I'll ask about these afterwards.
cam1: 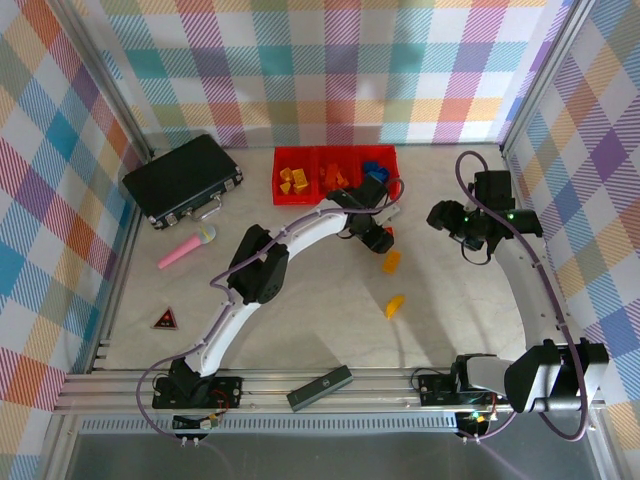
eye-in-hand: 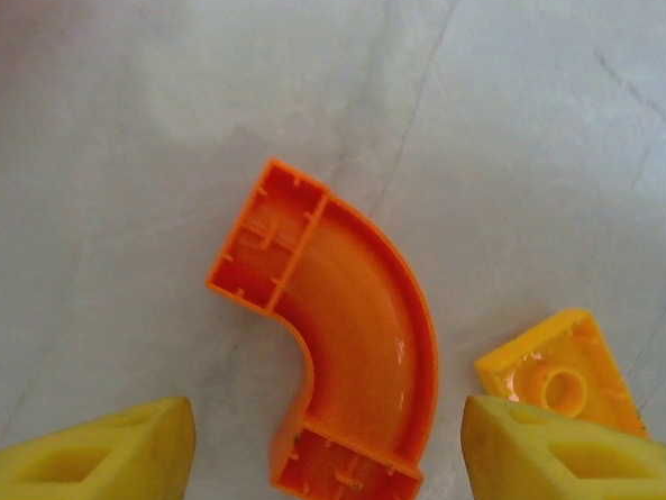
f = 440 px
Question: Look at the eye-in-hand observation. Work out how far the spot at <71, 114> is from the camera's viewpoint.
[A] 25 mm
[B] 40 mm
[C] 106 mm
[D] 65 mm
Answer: [C]

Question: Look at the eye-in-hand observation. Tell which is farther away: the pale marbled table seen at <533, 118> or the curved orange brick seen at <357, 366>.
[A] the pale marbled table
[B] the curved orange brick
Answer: [A]

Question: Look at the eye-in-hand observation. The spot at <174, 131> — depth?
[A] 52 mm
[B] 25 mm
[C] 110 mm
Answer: [C]

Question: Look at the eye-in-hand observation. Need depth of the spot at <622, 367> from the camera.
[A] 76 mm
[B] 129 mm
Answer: [B]

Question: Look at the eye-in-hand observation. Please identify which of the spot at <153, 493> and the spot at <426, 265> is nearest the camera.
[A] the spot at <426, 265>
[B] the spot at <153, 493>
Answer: [B]

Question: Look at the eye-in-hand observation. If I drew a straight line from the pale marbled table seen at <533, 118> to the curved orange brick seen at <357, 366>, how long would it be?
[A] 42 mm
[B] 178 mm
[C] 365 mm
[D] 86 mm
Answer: [D]

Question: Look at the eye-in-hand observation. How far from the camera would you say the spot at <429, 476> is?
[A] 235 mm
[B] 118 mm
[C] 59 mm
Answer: [B]

